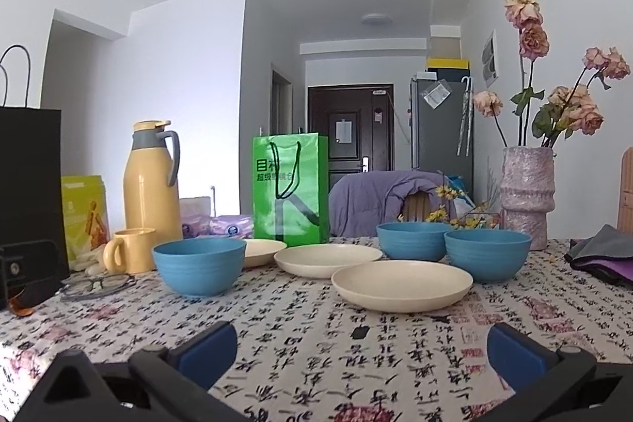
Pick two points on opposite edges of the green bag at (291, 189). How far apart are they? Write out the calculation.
Real size ≈ 19.5 cm
Endpoints: (252, 191), (328, 189)
Size in the image = √((328 - 252)² + (191 - 189)²) = 76 px
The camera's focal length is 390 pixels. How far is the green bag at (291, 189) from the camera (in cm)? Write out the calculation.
Distance = focal length · real size / size in the image = 390 · 19.5 / 76 = 100.1 cm
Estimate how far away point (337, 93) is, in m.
5.297
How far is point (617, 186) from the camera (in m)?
0.987
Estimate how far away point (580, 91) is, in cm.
75.6
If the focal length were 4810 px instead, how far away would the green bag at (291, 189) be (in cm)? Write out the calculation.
Distance = focal length · real size / size in the image = 4810 · 19.5 / 76 = 1234.1 cm
